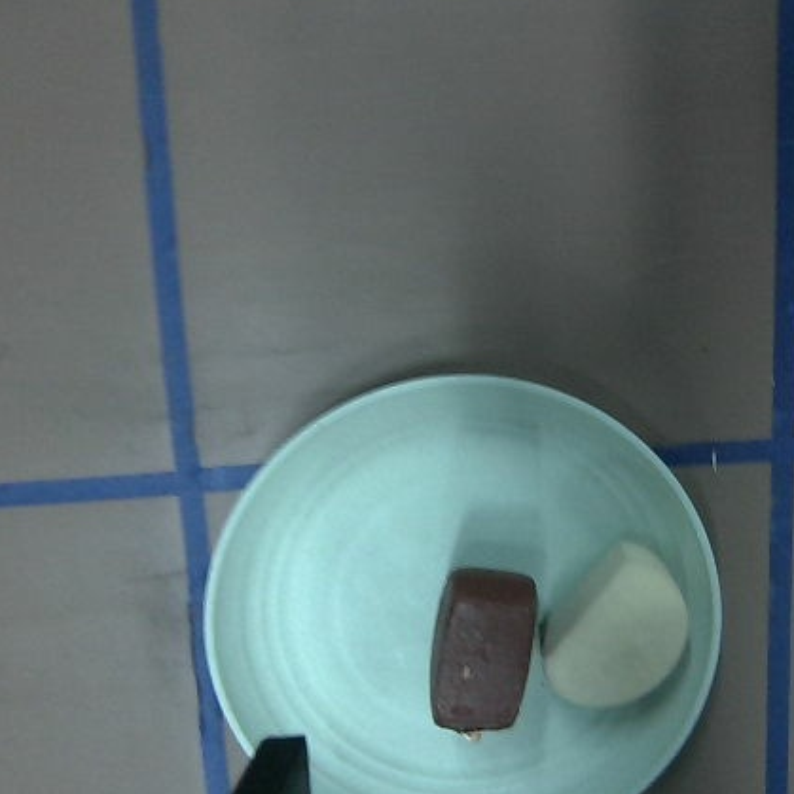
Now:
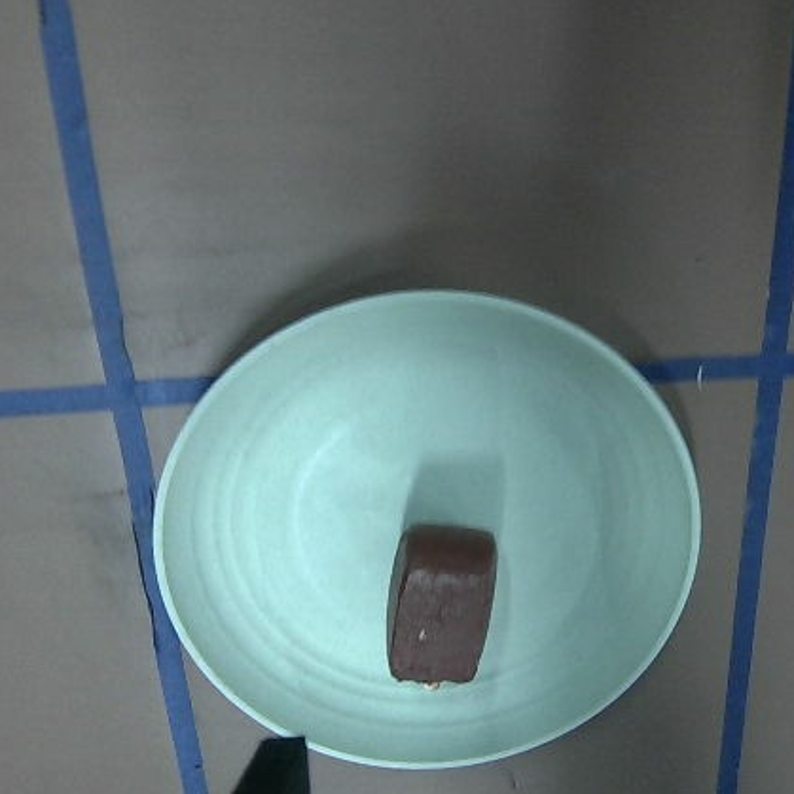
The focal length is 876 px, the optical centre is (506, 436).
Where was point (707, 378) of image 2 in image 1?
[722, 462]
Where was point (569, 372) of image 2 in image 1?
[589, 454]
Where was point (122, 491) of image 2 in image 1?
[181, 572]
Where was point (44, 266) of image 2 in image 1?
[130, 365]
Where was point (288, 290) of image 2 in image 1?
[338, 384]
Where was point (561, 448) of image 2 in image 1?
[586, 529]
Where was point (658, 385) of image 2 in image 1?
[674, 468]
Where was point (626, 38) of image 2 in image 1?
[627, 165]
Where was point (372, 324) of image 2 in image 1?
[409, 410]
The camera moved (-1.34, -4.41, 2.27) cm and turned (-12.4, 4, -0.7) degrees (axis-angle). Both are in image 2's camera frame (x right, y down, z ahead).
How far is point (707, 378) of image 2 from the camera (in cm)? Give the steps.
Same point in image 1: (722, 462)
Lens distortion: small
With the camera's turn undone = (722, 462) rotated by (12.4, -4, 0.7) degrees = (662, 274)
Parallax in y = 274 - 378 = -104 px
Pixels from centre = 274 - 436 = -162 px
Depth = (focal length * move down - pixels from centre * move ahead) / parallax = (876 * (-4.41) - (-162) * 2.27) / (-104) = (-3863.16 - (-367.74)) / (-104) = -3495.42 / (-104) = 33.6 cm
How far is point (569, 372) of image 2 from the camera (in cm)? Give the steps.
Same point in image 1: (589, 454)
Lens distortion: small
With the camera's turn undone = (589, 454) rotated by (12.4, -4, 0.7) degrees = (529, 263)
Parallax in y = 263 - 372 = -109 px
Pixels from centre = 263 - 436 = -173 px
Depth = (focal length * move down - pixels from centre * move ahead) / parallax = (876 * (-4.41) - (-173) * 2.27) / (-109) = (-3863.16 - (-392.71)) / (-109) = -3470.45 / (-109) = 31.8 cm
